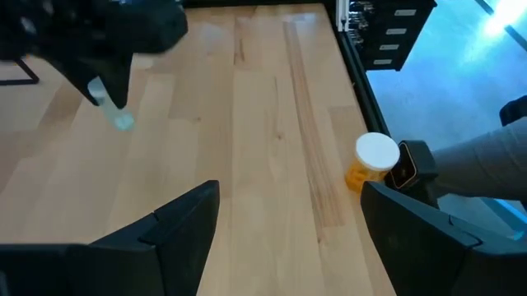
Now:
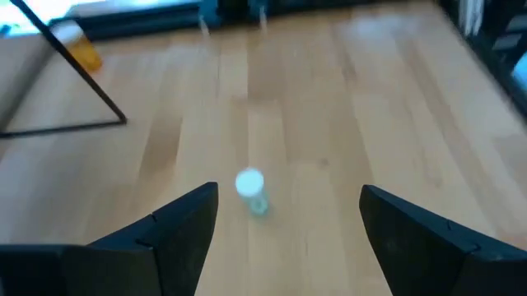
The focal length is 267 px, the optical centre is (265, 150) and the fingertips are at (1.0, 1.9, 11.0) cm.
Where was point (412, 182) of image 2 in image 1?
[261, 136]
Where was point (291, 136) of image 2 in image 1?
[177, 100]
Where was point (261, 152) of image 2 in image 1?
[149, 110]
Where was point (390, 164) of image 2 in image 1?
[248, 124]
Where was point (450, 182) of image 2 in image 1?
[289, 137]
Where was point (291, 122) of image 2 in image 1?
[181, 89]
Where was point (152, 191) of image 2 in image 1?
[49, 136]
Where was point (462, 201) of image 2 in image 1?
[293, 150]
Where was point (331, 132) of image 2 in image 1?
[210, 99]
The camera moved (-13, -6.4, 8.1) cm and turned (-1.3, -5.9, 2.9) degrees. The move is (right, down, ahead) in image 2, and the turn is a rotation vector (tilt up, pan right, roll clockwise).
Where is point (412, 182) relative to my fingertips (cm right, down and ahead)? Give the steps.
Match in image 1: (261, 136)
Lens distortion: small
Corrected for the turn = (261, 136) rotated by (1.3, 5.9, -2.9) degrees = (288, 129)
Disparity in x = 288 - 412 = -124 px
Pixels from centre = 288 - 265 = 23 px
Depth = (focal length × move right - pixels from centre × move ahead) / disparity = (267 × (-13) - 23 × 8.1) / (-124) = (-3471 - 186.3) / (-124) = -3657.3 / (-124) = 29.5 cm
Right of the camera ≈ 16.4 cm
Down from the camera ≈ 3.5 cm
From the fingertips = (right, down, depth) - fingertips = (16.4, 3.5, 29.5) - (1.0, 1.9, 11.0) = (15.4, 1.6, 18.5) cm
Between the fingers? no
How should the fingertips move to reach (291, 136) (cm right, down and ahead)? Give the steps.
Match in image 1: (177, 100)
Lens distortion: small
Corrected for the turn = (177, 100) rotated by (1.3, 5.9, -2.9) degrees = (204, 99)
Disparity in x = 204 - 291 = -87 px
Pixels from centre = 204 - 265 = -61 px
Depth = (focal length × move right - pixels from centre × move ahead) / disparity = (267 × (-13) - (-61) × 8.1) / (-87) = (-3471 - (-494.1)) / (-87) = -2976.9 / (-87) = 34.2 cm
Right of the camera = (x - centre x) × depth / focal length = (291 - 265) × 34.2 / 267 = 3.3 cm
Down from the camera = (y - centre y) × depth / focal length = (136 - 150) × 34.2 / 267 = -1.8 cm
From the fingertips = (right, down, depth) - fingertips = (3.3, -1.8, 34.2) - (1.0, 1.9, 11.0) = (2.3, -3.7, 23.2) cm
Between the fingers? no
